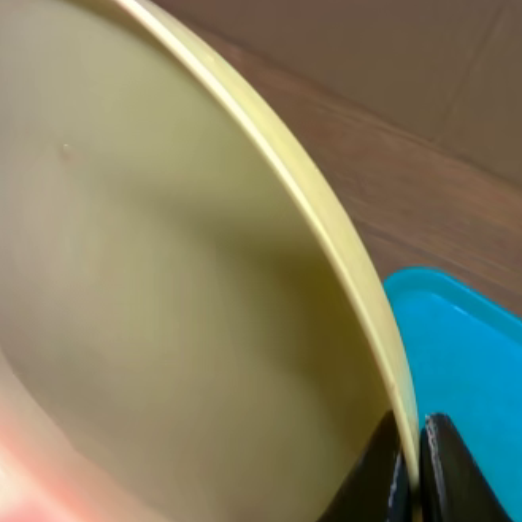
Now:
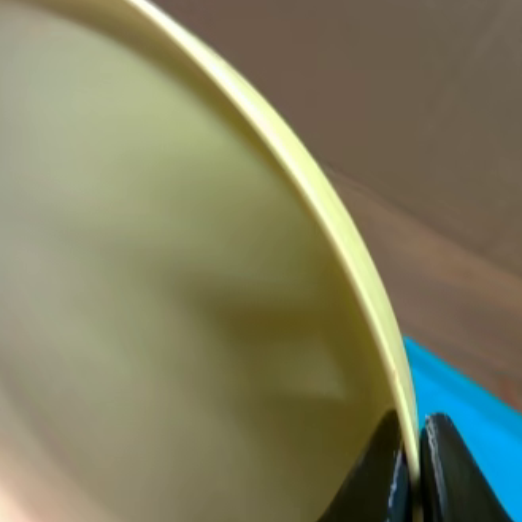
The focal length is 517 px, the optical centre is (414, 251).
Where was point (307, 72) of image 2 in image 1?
[350, 16]
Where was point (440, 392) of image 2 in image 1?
[503, 341]
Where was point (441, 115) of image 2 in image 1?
[494, 49]
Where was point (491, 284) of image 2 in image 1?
out of view
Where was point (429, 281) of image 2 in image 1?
[488, 228]
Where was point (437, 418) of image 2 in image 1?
on the gripper
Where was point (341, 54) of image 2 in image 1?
out of view
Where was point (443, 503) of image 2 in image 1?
on the gripper
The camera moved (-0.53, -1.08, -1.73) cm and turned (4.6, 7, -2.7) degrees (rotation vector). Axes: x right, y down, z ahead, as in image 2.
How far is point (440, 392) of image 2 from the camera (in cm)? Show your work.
Match in image 1: (503, 341)
Lens distortion: small
Corrected for the turn = (503, 341) rotated by (-4.6, -7, 2.7) degrees = (435, 386)
Shift in y = 386 - 392 = -6 px, too small to triangulate
Depth by eye ≈ 46.1 cm
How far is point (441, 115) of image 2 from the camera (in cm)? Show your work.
Match in image 1: (494, 49)
Lens distortion: small
Corrected for the turn = (494, 49) rotated by (-4.6, -7, 2.7) degrees = (437, 100)
Shift in y = 100 - 115 = -15 px
Pixels from centre = 100 - 251 = -151 px
Depth = (focal length × move down - pixels from centre × move ahead) / shift = (517 × (-1.08) - (-151) × (-1.73)) / (-15) = (-558.36 - 261.23) / (-15) = -819.59 / (-15) = 54.6 cm
